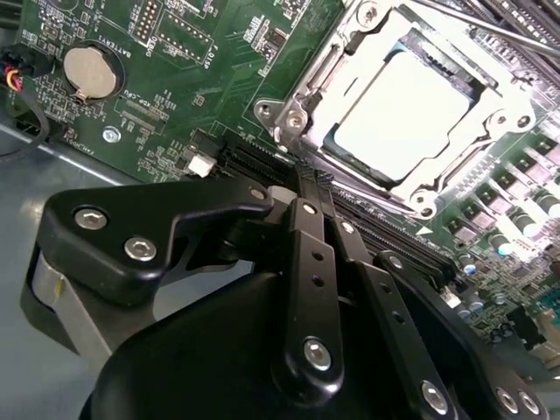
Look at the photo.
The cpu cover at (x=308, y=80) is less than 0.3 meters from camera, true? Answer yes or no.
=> yes
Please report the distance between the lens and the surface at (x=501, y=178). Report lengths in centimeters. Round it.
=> around 16 centimeters
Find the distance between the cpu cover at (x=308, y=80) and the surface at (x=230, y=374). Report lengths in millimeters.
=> around 109 millimeters
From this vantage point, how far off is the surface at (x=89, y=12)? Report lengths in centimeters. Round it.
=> around 13 centimeters
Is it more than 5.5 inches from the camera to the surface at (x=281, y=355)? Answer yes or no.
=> no
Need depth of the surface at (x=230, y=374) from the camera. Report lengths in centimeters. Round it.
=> around 6 centimeters
